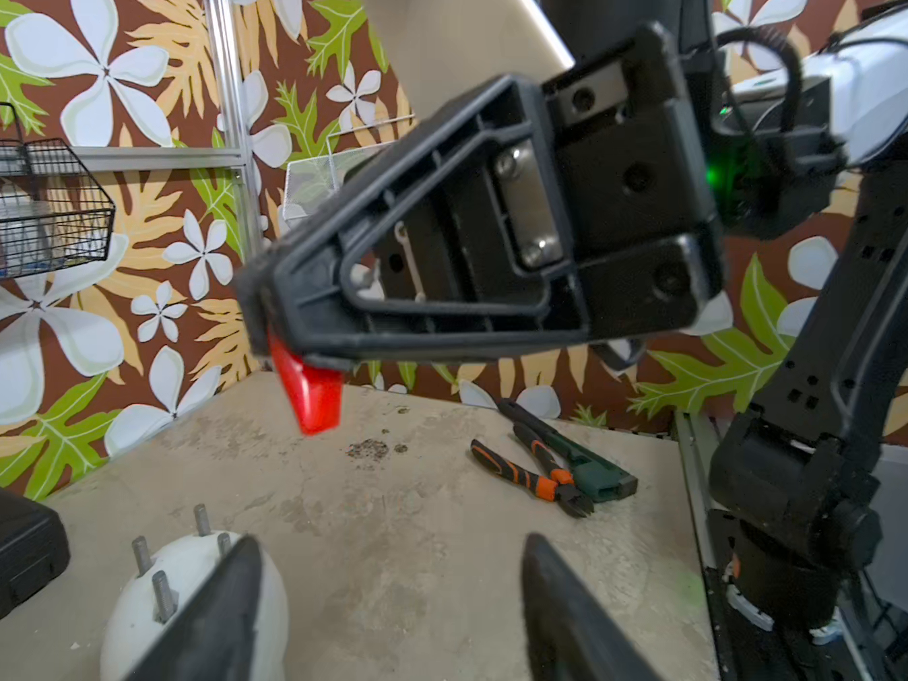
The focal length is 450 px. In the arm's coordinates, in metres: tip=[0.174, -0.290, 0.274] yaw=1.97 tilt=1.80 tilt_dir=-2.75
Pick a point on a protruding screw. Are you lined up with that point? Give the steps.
Protruding screw: pixel (163, 591)
Spot straight below the gripper: (395, 560)
Offset right in the picture ≈ -0.148 m
Offset up in the picture ≈ 0.145 m (as if seen from straight overhead; perspective puts the point's pixel below the landing spot)
Picture right, in the arm's axes = (cos(yaw), sin(yaw)) = (cos(1.97), sin(1.97)) = (-0.389, 0.921)
Picture up, in the arm's axes = (-sin(yaw), cos(yaw)) = (-0.921, -0.389)
Move = offset right × picture right + offset up × picture up = -0.148 × (-0.389, 0.921) + 0.145 × (-0.921, -0.389) = (-0.076, -0.193) m
Goal = tip + move = (0.174, -0.290) + (-0.076, -0.193) = (0.098, -0.483) m
Length of the move = √((-0.076)² + (-0.193)²) = 0.207 m
Lined up (within 0.02 m)? 0.207 ≥ 0.02, so no
